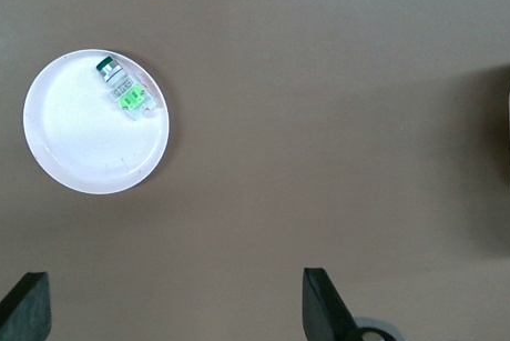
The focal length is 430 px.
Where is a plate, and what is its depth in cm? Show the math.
Position in the image: (95, 150)
Edge pixels: (43, 69), (148, 173)
Size in the image = sqrt((148 - 43)**2 + (173 - 69)**2) = 148 px
Real size ~ 18.4 cm
Depth = focal length * real size / size in the image = 430 * 18.4 / 148 = 53.5 cm
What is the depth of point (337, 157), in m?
0.55
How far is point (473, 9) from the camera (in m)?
0.52
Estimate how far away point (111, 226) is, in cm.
57.8
